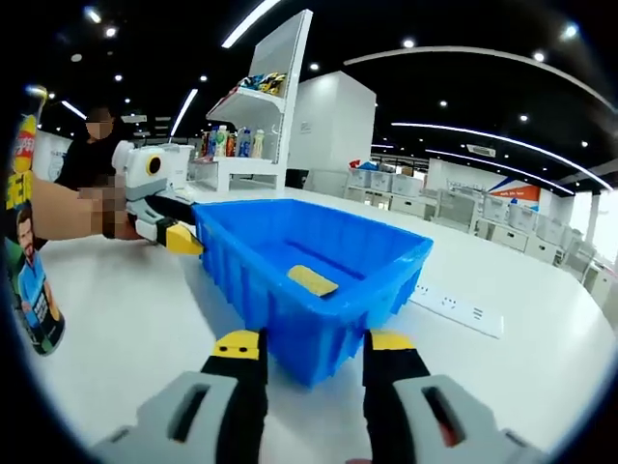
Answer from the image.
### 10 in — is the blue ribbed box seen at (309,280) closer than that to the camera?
Yes.

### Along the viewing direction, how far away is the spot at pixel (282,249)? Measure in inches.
Approximately 11.5 in.

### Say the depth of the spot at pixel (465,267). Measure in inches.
Approximately 12.3 in.

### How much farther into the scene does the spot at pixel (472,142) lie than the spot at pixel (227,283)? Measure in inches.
Approximately 152.4 in.

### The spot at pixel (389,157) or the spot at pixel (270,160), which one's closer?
The spot at pixel (270,160).

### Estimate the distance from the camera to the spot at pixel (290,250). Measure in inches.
Approximately 11.6 in.

